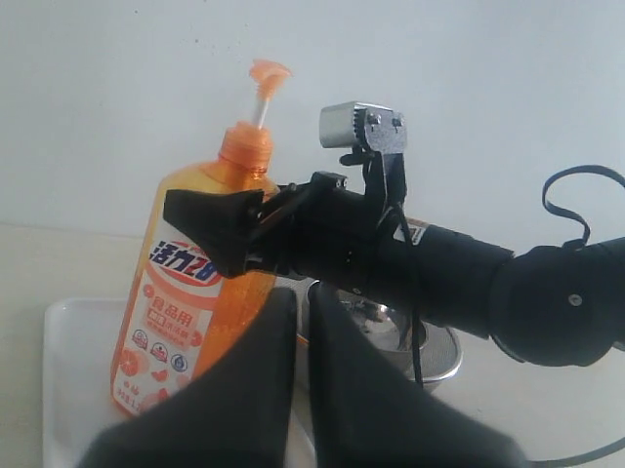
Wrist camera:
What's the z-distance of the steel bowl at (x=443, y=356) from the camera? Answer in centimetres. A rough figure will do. 51 centimetres
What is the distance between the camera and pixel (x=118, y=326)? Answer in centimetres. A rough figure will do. 48 centimetres
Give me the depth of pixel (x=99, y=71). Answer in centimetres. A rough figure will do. 57 centimetres
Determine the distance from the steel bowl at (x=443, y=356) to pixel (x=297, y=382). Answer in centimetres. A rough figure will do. 45 centimetres
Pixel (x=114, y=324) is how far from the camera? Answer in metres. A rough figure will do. 0.49 metres
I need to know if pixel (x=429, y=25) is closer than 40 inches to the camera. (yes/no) yes
